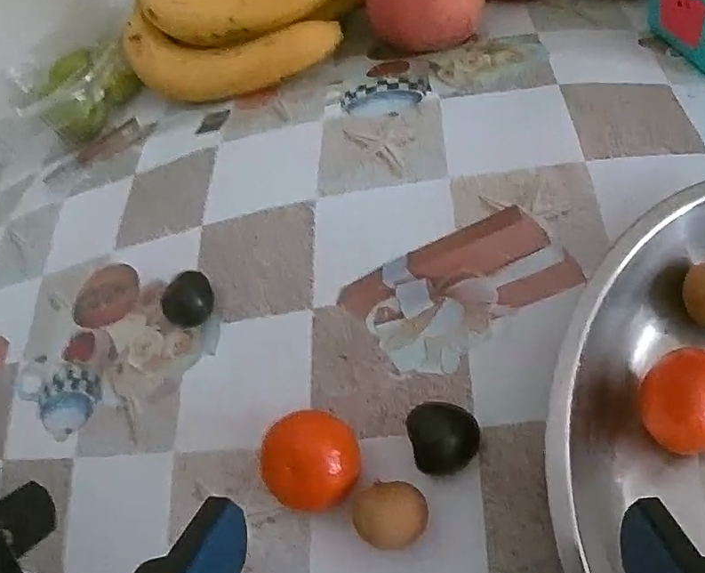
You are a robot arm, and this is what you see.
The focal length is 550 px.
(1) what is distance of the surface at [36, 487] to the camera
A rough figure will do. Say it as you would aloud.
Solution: one hundred fifty-eight millimetres
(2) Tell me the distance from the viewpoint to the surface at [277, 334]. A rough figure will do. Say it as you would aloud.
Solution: two hundred forty-four millimetres
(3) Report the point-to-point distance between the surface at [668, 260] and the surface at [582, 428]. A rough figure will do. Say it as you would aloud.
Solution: eighty millimetres
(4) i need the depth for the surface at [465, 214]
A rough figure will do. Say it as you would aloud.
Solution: two hundred forty-seven millimetres
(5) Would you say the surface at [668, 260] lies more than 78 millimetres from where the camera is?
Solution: yes
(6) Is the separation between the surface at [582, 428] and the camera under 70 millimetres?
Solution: no
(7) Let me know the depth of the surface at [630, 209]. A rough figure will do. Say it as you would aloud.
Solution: two hundred twenty-three millimetres
